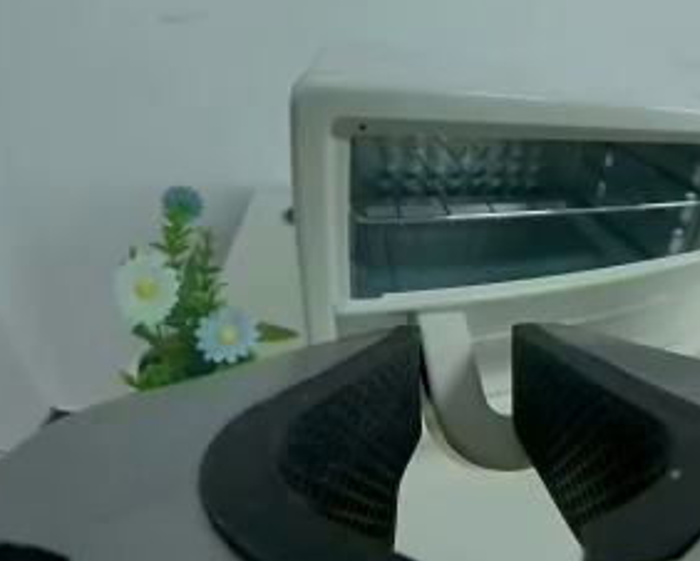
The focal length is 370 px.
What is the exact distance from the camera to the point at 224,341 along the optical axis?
239 millimetres

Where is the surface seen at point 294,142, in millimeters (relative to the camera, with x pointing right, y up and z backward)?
(-28, 62, -171)

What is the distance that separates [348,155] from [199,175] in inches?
21.27

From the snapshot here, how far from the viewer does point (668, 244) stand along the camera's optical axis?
11.49 inches

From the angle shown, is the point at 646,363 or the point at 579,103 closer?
the point at 646,363

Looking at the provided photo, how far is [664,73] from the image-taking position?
20.57 inches

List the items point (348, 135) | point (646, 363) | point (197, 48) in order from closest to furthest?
point (646, 363) → point (348, 135) → point (197, 48)

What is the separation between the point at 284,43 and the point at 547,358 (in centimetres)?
58.4

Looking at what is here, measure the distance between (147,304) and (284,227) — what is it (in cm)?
37.7

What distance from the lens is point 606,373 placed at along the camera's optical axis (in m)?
0.076

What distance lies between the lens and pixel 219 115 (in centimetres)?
58.1

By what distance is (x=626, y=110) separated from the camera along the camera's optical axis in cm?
15.8

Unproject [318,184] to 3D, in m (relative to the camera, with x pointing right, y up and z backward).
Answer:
(-0.016, 0.046, -0.184)

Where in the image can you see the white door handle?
(455, 381)

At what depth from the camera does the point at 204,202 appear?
0.676 metres

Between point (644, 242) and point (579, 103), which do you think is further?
point (644, 242)

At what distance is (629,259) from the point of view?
335 mm

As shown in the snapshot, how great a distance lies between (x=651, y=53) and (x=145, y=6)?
0.951 metres
